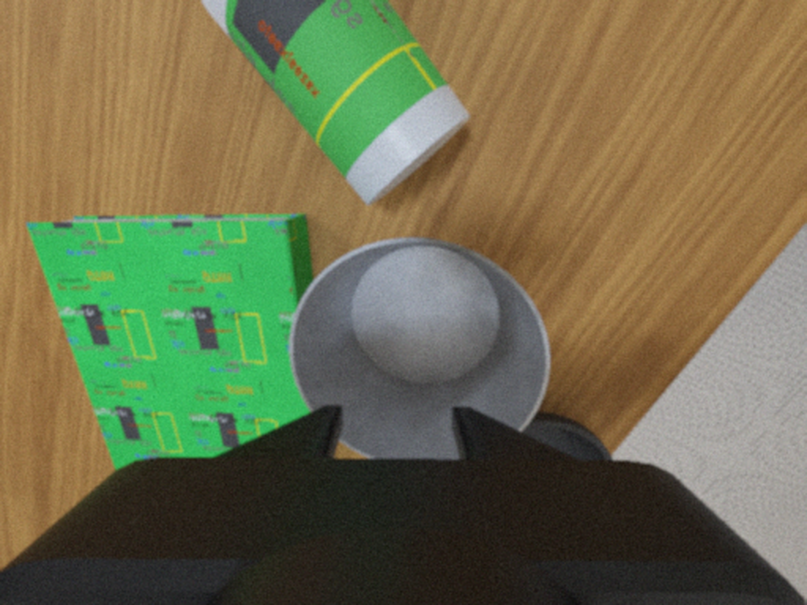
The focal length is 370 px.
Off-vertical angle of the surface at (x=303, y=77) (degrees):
65
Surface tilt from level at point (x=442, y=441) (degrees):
78
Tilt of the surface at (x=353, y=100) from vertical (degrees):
86
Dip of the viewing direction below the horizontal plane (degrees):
69
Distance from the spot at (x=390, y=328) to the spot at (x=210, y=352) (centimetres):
10.8
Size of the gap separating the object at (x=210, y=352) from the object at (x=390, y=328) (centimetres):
1.4
